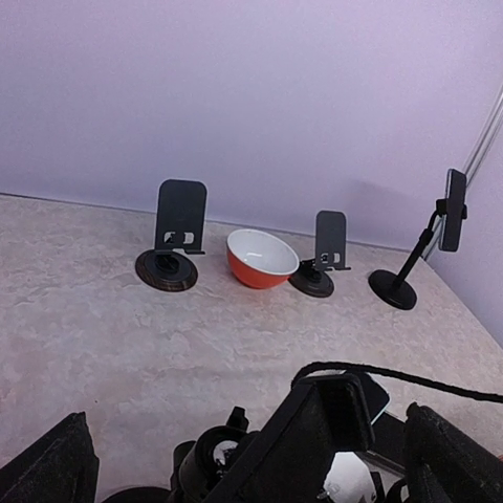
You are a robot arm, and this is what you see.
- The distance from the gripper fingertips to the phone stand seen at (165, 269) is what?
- I estimate 44.4 centimetres.
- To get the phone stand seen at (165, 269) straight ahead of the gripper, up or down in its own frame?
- It's down.
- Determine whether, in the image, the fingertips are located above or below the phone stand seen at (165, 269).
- In the image, the fingertips are below the phone stand seen at (165, 269).
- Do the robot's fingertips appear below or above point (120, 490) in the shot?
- In the shot, the robot's fingertips are above point (120, 490).
